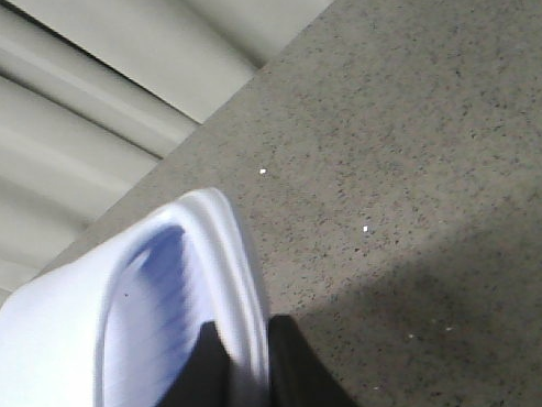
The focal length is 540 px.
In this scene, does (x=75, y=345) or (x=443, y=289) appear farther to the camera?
(x=443, y=289)

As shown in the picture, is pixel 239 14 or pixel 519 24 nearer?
pixel 519 24

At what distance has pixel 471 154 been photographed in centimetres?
34.7

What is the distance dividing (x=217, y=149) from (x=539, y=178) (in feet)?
1.16

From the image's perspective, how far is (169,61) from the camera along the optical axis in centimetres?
57.6

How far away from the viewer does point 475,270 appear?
308 millimetres

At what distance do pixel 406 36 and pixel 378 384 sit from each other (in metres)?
0.28

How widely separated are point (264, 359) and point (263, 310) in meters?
0.01

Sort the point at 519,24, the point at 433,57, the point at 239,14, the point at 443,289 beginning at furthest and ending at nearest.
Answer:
the point at 239,14 → the point at 433,57 → the point at 519,24 → the point at 443,289

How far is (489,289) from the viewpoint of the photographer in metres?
0.30

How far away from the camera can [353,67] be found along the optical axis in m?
0.48

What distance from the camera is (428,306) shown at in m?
0.32

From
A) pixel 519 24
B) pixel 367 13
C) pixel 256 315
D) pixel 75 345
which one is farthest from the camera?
pixel 367 13

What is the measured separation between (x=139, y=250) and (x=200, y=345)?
0.199 ft

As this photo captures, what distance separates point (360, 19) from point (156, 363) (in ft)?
1.39

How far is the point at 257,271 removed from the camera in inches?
4.47

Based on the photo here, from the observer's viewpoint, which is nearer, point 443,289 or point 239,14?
point 443,289

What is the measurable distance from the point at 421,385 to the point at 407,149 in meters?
0.17

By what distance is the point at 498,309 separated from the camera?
288 millimetres

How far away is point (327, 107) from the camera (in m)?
0.48

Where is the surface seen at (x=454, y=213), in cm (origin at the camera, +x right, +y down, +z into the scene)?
(11.2, 0.6, 33.5)

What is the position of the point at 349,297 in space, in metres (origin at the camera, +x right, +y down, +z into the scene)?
(0.052, 0.063, 0.364)

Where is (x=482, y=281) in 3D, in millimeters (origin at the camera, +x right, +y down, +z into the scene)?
(116, 43, 302)
